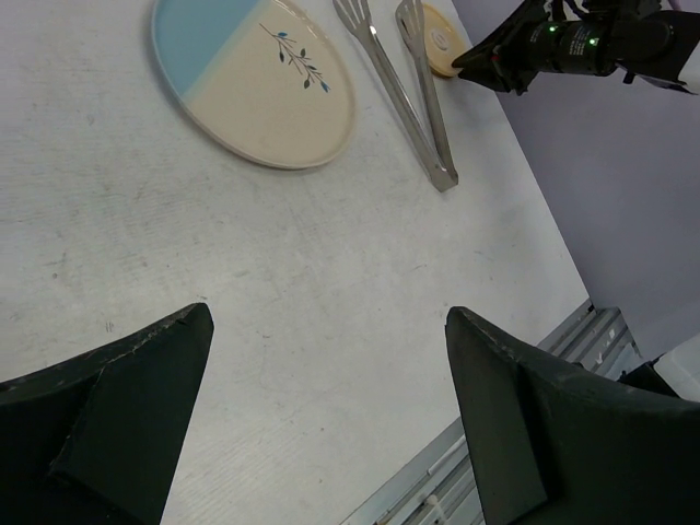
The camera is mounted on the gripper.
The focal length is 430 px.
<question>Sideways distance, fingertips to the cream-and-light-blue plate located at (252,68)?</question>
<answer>8.1 cm to the left</answer>
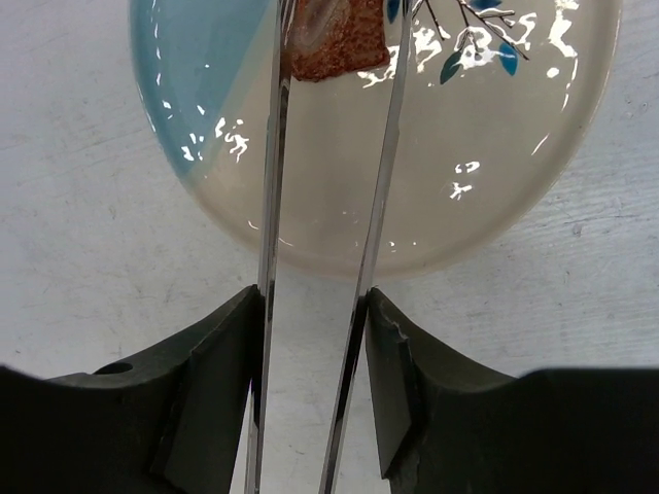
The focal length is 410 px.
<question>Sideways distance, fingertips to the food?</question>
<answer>0.9 cm to the right</answer>
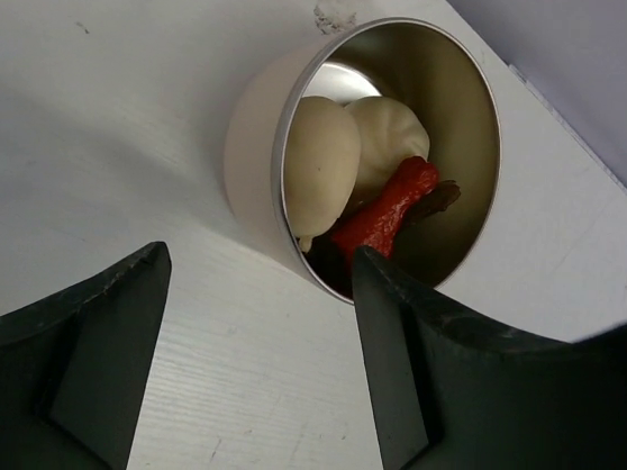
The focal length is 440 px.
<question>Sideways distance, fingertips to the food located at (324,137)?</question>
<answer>2.4 cm to the right</answer>
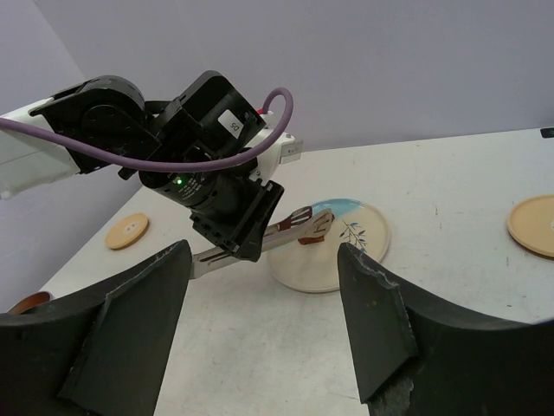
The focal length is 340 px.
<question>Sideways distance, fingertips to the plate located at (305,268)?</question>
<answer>4.9 cm to the right</answer>
